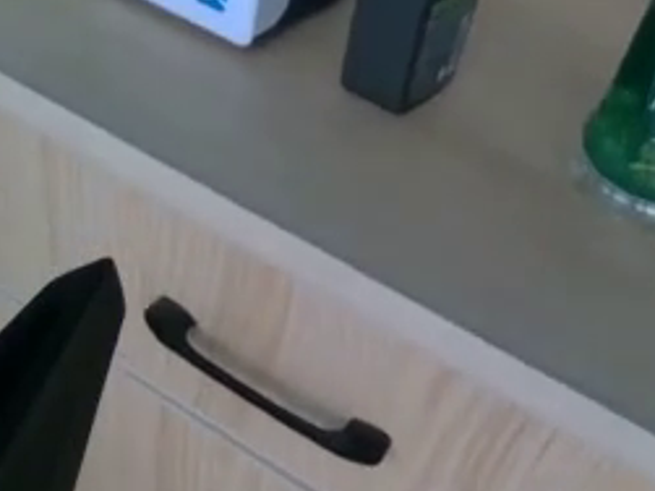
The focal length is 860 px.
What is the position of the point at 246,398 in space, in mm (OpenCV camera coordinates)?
(-34, 66, 366)

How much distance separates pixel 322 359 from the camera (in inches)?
13.59

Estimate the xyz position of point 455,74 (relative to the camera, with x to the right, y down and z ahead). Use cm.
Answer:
(6.4, -8.3, 42.7)

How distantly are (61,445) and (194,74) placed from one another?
320 millimetres

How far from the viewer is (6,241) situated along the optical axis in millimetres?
438

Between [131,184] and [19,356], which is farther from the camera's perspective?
[131,184]

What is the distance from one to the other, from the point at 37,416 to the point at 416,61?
0.318 m

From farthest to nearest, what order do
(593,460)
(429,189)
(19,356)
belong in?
(429,189), (593,460), (19,356)

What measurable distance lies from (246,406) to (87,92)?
0.509 ft

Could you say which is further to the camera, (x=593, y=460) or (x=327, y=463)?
(x=327, y=463)

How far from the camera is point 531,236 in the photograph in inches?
13.96

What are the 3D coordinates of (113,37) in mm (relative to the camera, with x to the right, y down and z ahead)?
(-98, -95, 417)

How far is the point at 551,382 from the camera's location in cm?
29.9

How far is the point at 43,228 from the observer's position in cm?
41.1

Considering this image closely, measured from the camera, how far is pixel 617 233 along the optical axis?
0.364 m

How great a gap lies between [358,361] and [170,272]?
94 millimetres

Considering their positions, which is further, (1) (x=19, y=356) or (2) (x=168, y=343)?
(2) (x=168, y=343)

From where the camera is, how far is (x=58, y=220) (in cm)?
39.9

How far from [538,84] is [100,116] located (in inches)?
8.51

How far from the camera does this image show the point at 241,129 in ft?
1.252

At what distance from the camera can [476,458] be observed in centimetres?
32.8

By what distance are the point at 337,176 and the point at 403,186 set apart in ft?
0.092

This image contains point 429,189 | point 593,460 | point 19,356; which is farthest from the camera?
point 429,189
